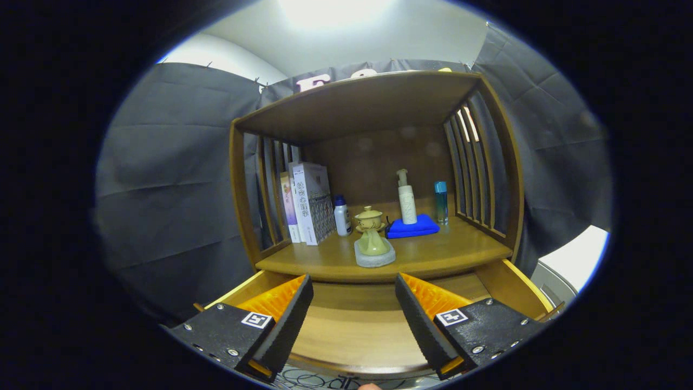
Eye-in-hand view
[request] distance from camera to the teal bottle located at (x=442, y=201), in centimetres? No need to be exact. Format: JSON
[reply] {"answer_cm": 47}
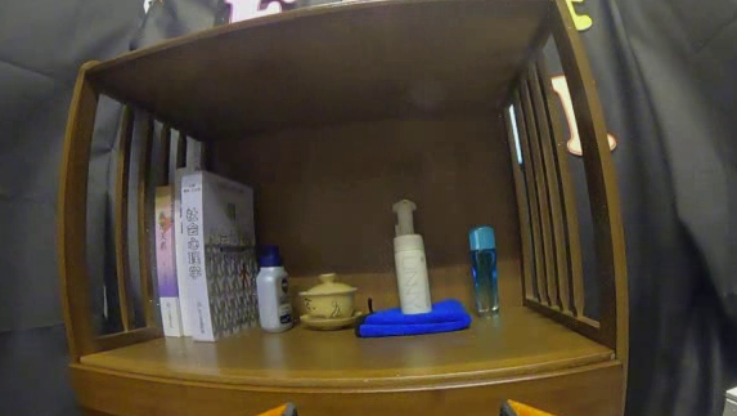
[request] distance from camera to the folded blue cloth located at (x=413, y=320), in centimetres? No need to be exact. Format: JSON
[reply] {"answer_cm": 49}
